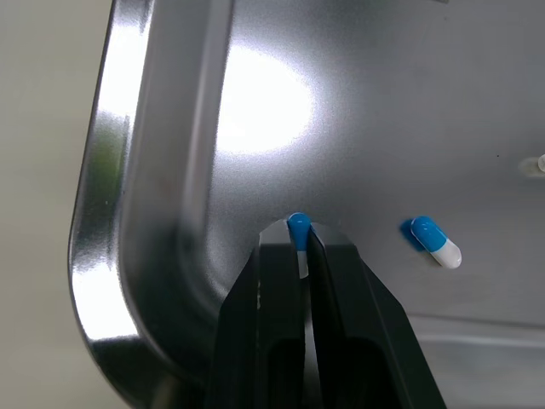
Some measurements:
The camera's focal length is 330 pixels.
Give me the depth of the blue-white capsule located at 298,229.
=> 0.097 meters
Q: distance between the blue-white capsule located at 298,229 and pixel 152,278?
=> 0.042 meters
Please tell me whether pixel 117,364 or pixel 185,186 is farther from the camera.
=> pixel 185,186
